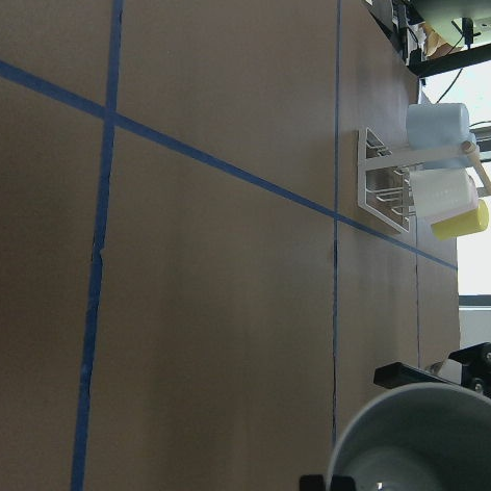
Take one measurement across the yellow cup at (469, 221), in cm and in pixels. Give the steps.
True size ≈ 9.5 cm
Edge pixels: (438, 237), (488, 212)
Size in pixels = √((488 − 438)² + (237 − 212)²) = 56 px
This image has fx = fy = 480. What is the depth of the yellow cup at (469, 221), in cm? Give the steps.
Distance = focal length × true size ÷ size in pixels = 480 × 9.5 ÷ 56 = 81.4 cm
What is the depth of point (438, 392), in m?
0.226
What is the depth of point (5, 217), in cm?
29.1
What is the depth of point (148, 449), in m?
0.375
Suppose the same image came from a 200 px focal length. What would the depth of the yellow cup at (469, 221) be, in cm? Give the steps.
Distance = focal length × true size ÷ size in pixels = 200 × 9.5 ÷ 56 = 33.9 cm
